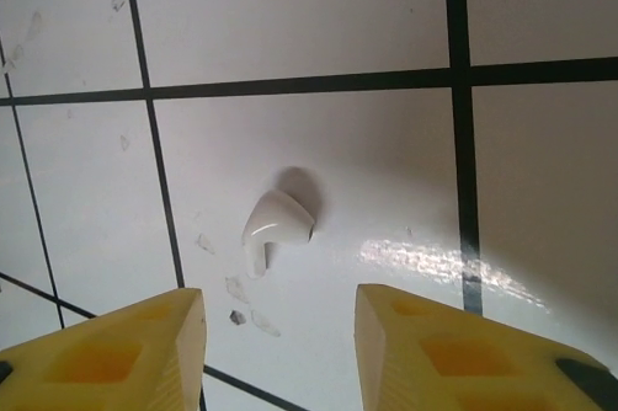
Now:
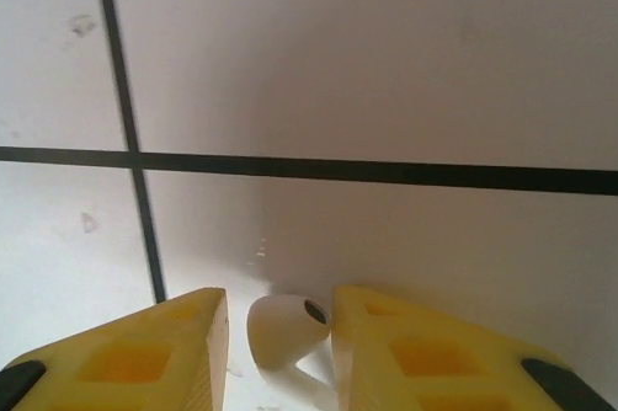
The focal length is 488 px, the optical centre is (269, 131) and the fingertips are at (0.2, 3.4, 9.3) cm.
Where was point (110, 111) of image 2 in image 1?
[133, 61]
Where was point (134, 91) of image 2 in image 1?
[145, 45]
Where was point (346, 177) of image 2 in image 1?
[265, 92]
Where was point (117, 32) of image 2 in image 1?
[135, 5]
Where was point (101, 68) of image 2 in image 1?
[128, 31]
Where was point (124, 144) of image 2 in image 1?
[142, 83]
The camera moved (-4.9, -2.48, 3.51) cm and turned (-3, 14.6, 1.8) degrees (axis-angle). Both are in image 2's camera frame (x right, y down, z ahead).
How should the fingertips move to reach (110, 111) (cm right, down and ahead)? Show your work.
Match in image 1: (133, 61)
Lens distortion: small
With the camera's turn undone = (133, 61) rotated by (3, -14.6, -1.8) degrees = (-20, 32)
Disparity in x = -20 - 110 = -130 px
Pixels from centre = -20 - 269 = -289 px
Depth = (focal length * move right - pixels from centre * move ahead) / disparity = (488 * (-4.9) - (-289) * 3.51) / (-130) = (-2391.2 - (-1014.39)) / (-130) = -1376.81 / (-130) = 10.6 cm
Right of the camera = (x - centre x) * depth / focal length = (110 - 269) * 10.6 / 488 = -3.5 cm
Down from the camera = (y - centre y) * depth / focal length = (111 - 131) * 10.6 / 488 = -0.4 cm
From the fingertips = (right, down, depth) - fingertips = (-3.5, -0.4, 10.6) - (0.2, 3.4, 9.3) = (-3.7, -3.8, 1.3) cm
If I closed now, would that point be between the fingertips? no
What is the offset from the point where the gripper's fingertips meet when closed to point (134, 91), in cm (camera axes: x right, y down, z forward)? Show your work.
Match in image 1: (145, 45)
Lens distortion: small
With the camera's turn undone = (145, 45) rotated by (3, -14.6, -1.8) degrees = (-6, 14)
Disparity in x = -6 - 134 = -140 px
Pixels from centre = -6 - 269 = -275 px
Depth = (focal length * move right - pixels from centre * move ahead) / disparity = (488 * (-4.9) - (-275) * 3.51) / (-140) = (-2391.2 - (-965.25)) / (-140) = -1425.95 / (-140) = 10.2 cm
Right of the camera = (x - centre x) * depth / focal length = (134 - 269) * 10.2 / 488 = -2.8 cm
Down from the camera = (y - centre y) * depth / focal length = (91 - 131) * 10.2 / 488 = -0.8 cm
From the fingertips = (right, down, depth) - fingertips = (-2.8, -0.8, 10.2) - (0.2, 3.4, 9.3) = (-3.0, -4.2, 0.9) cm
If I closed now, would that point be between the fingertips? no
